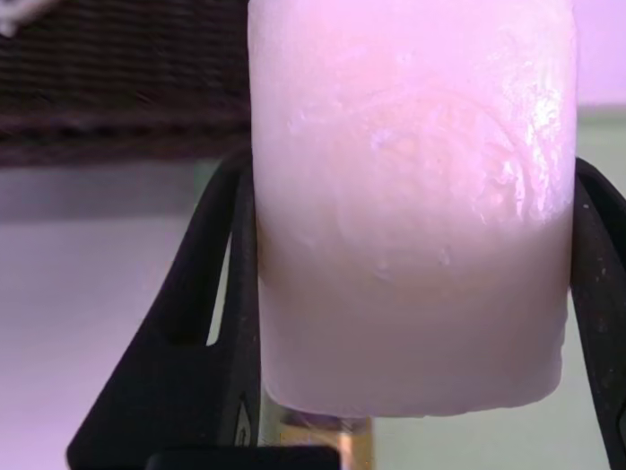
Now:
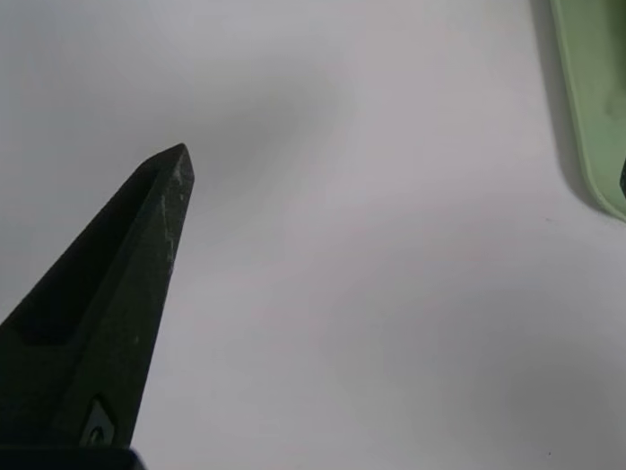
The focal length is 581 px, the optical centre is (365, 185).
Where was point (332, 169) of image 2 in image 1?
out of view
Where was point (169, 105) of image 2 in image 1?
out of view
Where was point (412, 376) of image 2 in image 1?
out of view
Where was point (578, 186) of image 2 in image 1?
out of view
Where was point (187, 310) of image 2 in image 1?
out of view
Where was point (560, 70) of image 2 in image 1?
out of view
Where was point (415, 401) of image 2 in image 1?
out of view
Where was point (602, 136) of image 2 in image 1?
out of view
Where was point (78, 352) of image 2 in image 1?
on the gripper
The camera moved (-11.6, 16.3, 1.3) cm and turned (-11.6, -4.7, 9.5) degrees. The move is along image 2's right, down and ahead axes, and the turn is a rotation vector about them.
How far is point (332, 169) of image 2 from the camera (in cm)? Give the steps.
Match in image 1: out of view, so can't triangulate
Depth by eye ~ 28.0 cm
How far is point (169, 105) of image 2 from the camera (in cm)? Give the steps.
Match in image 1: out of view, so can't triangulate
Depth by eye ~ 28.1 cm
